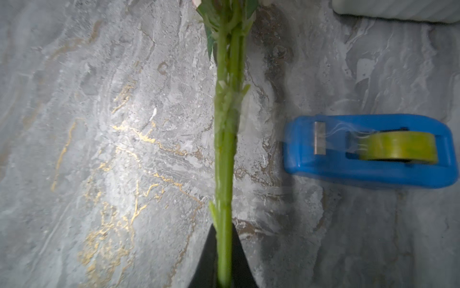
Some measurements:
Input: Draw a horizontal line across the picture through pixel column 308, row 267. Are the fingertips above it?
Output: Yes.
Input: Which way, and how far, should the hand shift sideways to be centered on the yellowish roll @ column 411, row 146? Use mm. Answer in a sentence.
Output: Compared with the fingertips, the yellowish roll @ column 411, row 146 sits off to the side by 133 millimeters right.
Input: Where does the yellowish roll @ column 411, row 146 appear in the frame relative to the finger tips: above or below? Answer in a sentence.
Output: The yellowish roll @ column 411, row 146 appears above the finger tips in the frame.
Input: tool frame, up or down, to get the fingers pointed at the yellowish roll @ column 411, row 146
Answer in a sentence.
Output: In the gripper's own frame, pointing straight at the yellowish roll @ column 411, row 146 requires the gripper to move up.
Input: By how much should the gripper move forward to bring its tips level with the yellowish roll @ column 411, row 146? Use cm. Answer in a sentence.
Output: Only counting the approach direction, the yellowish roll @ column 411, row 146 is forward of the fingertip plane by 3.9 centimeters.
